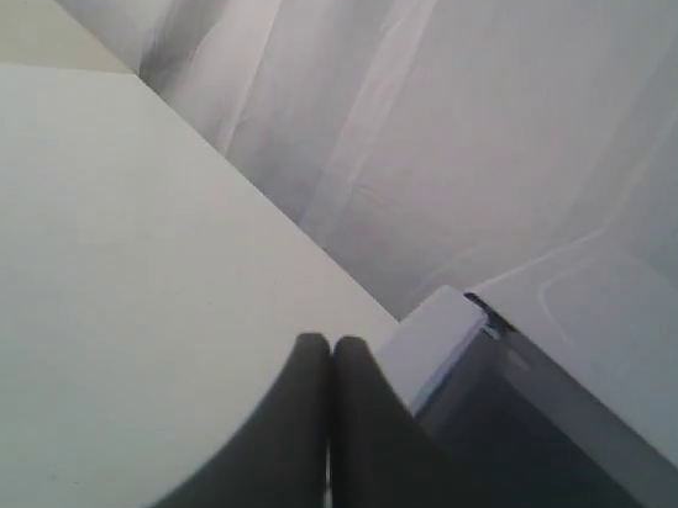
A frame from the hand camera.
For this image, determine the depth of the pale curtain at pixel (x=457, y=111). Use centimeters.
Approx. 75.1 centimeters.
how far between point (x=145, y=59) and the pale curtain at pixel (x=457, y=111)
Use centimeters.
Approx. 55.9 centimeters.
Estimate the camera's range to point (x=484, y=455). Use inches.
Approx. 13.3 inches.
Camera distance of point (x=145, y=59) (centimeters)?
Approx. 100.8 centimeters.
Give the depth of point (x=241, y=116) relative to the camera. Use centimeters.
Approx. 92.0 centimeters.
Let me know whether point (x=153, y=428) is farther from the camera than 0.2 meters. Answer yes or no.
Yes.
